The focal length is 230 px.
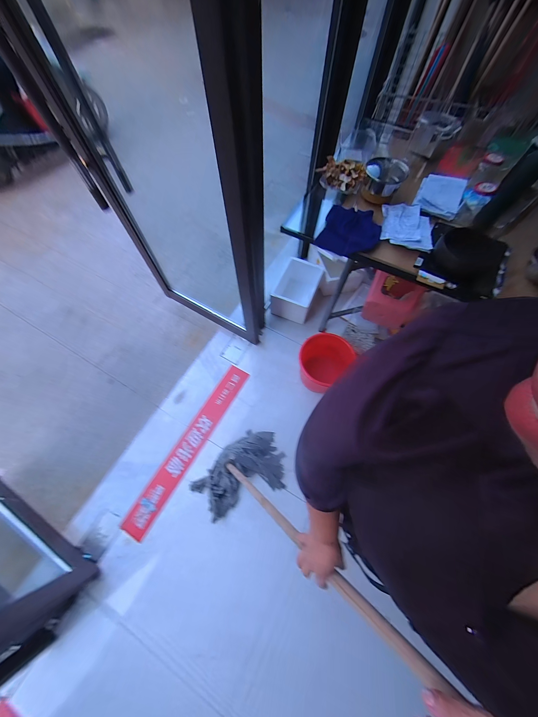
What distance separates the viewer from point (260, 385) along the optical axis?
1.46m

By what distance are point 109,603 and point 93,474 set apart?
59.3 centimetres

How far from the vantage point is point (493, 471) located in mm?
150

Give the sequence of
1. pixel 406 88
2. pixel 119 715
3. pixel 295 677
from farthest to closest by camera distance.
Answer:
pixel 406 88 > pixel 119 715 > pixel 295 677

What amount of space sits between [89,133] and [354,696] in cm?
257.1

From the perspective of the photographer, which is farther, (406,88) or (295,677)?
(406,88)

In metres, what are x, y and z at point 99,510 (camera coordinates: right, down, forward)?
(-0.876, 0.789, 1.204)

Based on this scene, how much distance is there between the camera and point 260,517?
3.911 ft

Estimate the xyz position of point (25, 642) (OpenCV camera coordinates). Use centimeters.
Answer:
(-97.4, 113.7, 93.1)

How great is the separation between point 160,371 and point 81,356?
1.908ft

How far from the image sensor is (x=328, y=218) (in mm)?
887

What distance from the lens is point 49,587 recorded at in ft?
3.12

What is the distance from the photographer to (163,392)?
1521mm

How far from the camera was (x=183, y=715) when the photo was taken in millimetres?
1239

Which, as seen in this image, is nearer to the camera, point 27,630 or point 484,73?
point 27,630

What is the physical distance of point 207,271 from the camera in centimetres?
201.8

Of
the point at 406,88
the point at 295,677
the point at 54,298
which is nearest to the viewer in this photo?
the point at 295,677

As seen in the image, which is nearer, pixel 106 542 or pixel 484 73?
pixel 106 542

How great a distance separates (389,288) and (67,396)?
2.36m

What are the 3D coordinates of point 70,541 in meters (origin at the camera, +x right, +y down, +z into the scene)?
(-0.963, 0.885, 1.127)

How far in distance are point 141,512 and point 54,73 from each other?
5.788 feet

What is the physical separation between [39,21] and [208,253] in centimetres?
134.7

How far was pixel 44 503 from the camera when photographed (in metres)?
1.26
